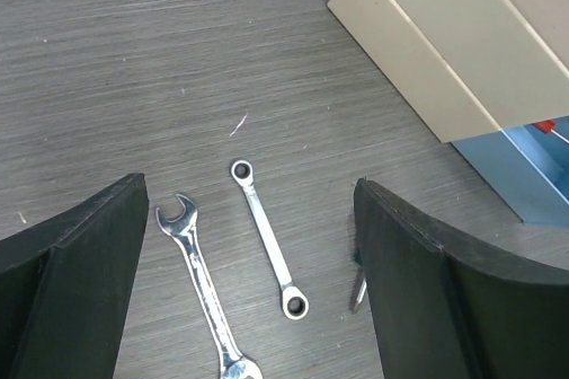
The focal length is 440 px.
What is the fingertip distance to the pulled-out blue drawer near (505, 160)? The gap is 30.2 cm.
